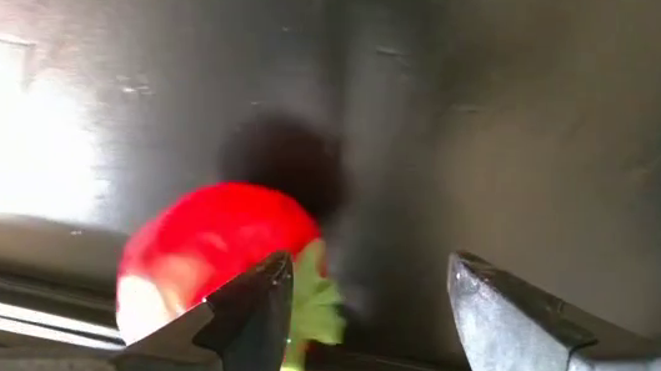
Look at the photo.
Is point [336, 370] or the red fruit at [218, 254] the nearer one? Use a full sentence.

Of point [336, 370] and the red fruit at [218, 254], the lower depth value goes to the red fruit at [218, 254].

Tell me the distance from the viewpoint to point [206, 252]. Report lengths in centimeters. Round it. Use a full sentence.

The distance between the lens and point [206, 252] is 12 cm.

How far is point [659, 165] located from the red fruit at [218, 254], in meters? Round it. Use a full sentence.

The Euclidean distance from point [659, 165] to the red fruit at [218, 254] measures 0.14 m.

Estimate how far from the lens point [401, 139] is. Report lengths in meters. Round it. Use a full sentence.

Point [401, 139] lies at roughly 0.14 m from the camera.

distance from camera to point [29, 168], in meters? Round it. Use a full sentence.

Point [29, 168] lies at roughly 0.17 m from the camera.

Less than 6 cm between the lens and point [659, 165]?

Nope

